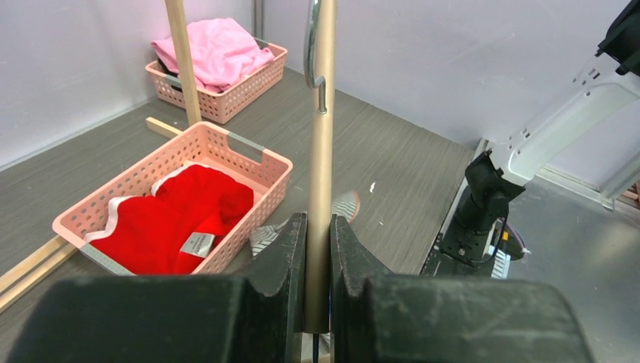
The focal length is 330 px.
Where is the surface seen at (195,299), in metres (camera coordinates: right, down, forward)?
(-0.013, 0.012, 0.033)

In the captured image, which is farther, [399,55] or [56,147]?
[399,55]

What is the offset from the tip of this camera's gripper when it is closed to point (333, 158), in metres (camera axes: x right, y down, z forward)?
(0.034, -0.073, 0.568)

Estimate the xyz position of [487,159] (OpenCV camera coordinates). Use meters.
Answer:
(0.279, -0.039, 0.541)

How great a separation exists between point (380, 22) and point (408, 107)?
0.23m

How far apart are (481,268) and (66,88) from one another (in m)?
0.85

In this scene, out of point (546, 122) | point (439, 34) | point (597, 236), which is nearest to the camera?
point (546, 122)

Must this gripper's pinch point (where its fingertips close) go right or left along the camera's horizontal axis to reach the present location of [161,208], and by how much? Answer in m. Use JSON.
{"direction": "left", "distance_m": 0.229}

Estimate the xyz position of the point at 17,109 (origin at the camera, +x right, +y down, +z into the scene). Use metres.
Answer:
(-0.544, -0.133, 0.581)

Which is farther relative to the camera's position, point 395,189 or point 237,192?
point 395,189

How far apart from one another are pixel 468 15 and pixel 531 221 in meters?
0.46

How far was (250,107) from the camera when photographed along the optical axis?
31.75 inches

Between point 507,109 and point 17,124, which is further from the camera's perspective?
point 507,109

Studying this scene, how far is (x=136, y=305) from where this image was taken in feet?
0.11

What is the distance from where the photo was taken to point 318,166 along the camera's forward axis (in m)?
0.14

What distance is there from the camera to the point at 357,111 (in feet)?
2.83

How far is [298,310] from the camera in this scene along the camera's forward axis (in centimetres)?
10.8

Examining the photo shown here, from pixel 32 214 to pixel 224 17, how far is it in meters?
0.66

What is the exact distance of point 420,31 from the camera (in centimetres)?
77.0

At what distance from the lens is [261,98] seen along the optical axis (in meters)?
0.84

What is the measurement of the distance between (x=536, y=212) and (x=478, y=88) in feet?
1.02

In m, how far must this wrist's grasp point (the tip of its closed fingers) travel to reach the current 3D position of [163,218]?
0.38

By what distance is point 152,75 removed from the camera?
0.73m

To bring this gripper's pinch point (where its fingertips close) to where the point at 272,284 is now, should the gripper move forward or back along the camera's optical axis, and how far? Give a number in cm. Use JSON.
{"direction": "back", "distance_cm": 7.8}

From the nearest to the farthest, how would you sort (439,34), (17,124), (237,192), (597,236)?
(237,192)
(17,124)
(597,236)
(439,34)

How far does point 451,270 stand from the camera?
1.821ft

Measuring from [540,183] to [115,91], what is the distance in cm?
98.8
